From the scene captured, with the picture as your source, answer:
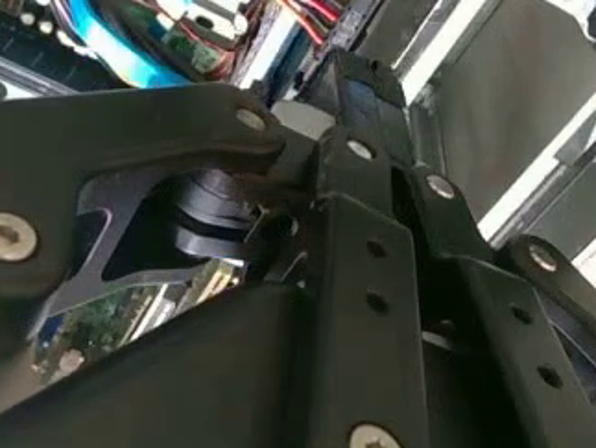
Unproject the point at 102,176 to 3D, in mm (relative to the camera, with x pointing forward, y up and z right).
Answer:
(91, 6, -24)

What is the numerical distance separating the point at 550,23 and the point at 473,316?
200 mm

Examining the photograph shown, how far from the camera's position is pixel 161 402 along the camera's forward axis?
72 mm

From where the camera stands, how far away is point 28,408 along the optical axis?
6.6cm

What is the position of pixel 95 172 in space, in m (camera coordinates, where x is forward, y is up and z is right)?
(0.090, 0.006, -0.025)

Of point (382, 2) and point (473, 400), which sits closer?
point (473, 400)

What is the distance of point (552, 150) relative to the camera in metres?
0.20

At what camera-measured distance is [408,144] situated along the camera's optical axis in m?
0.15

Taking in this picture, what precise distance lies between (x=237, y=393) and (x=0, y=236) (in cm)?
2.9

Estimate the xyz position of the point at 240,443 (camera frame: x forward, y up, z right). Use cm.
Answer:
(7.2, -2.1, -0.5)

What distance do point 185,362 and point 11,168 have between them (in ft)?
0.10

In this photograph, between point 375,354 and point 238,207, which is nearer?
point 375,354

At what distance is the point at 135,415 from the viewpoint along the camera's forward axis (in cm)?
6.9

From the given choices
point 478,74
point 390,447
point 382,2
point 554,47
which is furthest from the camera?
point 478,74

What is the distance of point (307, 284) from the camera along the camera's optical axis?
0.302 ft

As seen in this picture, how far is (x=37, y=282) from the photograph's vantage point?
73 millimetres

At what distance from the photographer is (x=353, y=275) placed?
0.292 ft

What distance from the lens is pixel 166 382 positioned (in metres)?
0.07

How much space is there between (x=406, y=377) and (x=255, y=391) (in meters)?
0.02

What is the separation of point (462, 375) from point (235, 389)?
0.107 feet

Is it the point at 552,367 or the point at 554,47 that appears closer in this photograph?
the point at 552,367

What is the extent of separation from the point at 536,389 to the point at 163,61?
9.68 inches

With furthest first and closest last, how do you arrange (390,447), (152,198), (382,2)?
(382,2) → (152,198) → (390,447)
